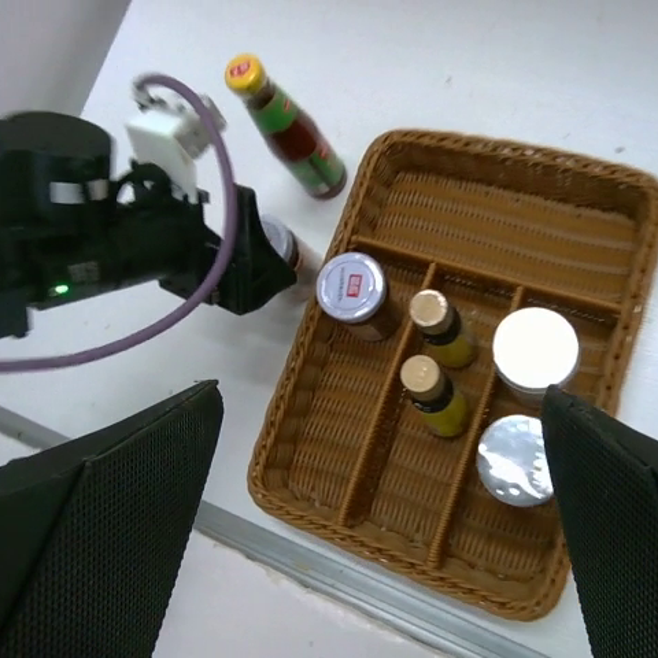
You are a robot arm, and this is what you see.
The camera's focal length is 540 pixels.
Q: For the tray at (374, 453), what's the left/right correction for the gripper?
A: left: 2.0cm
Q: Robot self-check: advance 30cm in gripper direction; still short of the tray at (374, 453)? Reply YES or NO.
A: NO
